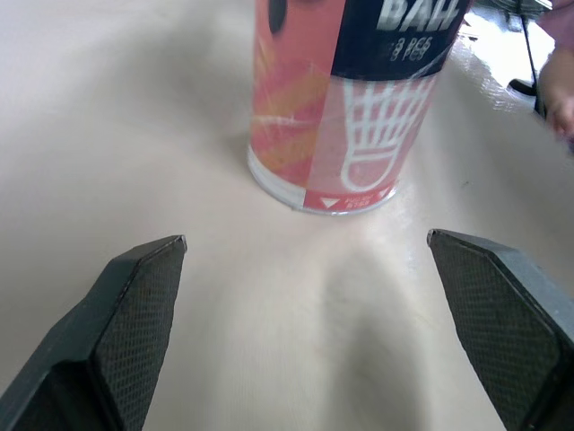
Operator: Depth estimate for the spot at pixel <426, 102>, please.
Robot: 10.9 cm.
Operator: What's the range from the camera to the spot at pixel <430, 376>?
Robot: The spot at pixel <430, 376> sits about 9.8 cm away.
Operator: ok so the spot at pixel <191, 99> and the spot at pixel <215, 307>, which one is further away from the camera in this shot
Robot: Farther: the spot at pixel <191, 99>
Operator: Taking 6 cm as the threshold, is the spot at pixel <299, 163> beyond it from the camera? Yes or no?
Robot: Yes
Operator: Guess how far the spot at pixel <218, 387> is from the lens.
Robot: Somewhere near 8.8 cm.
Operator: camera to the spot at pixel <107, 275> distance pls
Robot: Looks like 7.0 cm.
